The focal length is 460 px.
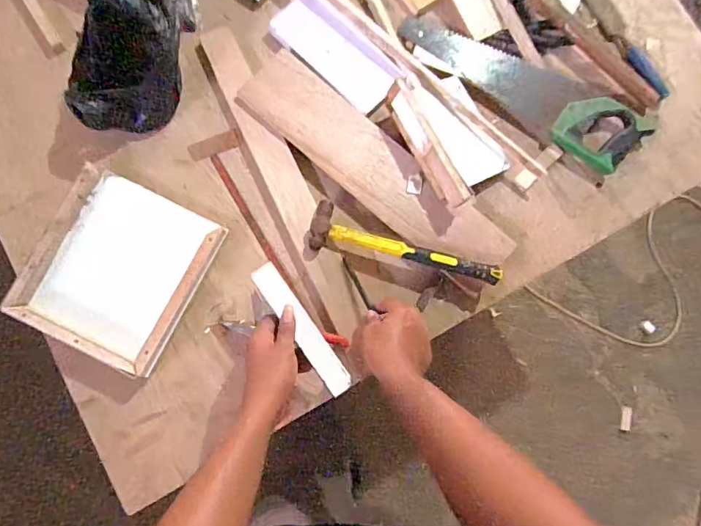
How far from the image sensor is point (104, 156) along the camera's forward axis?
0.645 m

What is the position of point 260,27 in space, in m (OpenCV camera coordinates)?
(-0.146, -0.380, 0.724)

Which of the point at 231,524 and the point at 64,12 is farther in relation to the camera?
the point at 64,12

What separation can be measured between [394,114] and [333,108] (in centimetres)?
9.7

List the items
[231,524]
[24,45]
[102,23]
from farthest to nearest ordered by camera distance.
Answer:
[24,45] > [102,23] > [231,524]

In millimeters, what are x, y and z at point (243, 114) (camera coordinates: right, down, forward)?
(-167, -231, 699)

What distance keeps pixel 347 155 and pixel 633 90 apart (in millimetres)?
488

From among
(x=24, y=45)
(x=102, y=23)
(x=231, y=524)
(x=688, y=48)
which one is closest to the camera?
(x=231, y=524)

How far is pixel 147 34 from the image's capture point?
1.980 ft

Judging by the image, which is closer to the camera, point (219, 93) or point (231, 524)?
point (231, 524)

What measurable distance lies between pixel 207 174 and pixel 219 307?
0.208 m

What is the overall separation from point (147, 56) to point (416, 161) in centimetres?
41.3

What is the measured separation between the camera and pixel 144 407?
0.627 metres

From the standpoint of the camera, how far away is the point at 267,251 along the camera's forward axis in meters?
0.687

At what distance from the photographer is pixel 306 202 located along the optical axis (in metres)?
0.691

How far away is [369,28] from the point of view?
0.722 metres

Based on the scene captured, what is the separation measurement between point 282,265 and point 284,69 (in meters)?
0.310

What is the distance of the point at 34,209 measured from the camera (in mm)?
621

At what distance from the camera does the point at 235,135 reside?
704mm

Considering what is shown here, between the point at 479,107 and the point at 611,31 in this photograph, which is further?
the point at 611,31

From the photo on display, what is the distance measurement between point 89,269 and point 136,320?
100 mm

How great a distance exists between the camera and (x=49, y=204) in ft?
2.051

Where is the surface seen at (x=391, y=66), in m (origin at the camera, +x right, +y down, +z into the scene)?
(0.063, -0.312, 0.724)
